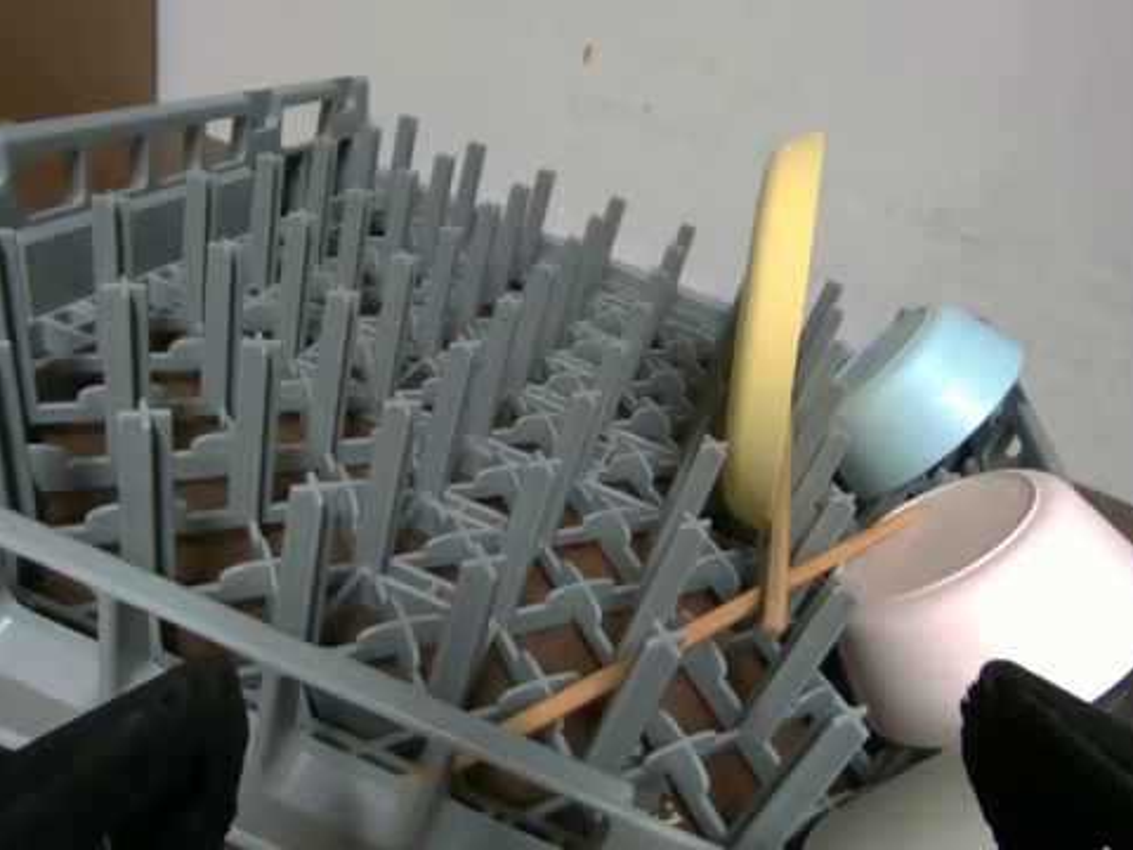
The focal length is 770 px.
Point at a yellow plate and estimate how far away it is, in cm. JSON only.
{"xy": [773, 303], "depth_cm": 27.3}
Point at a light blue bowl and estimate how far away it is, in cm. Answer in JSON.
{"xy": [935, 374], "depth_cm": 37.7}
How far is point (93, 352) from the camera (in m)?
0.357
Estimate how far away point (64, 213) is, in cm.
35.6
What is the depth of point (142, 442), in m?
0.223
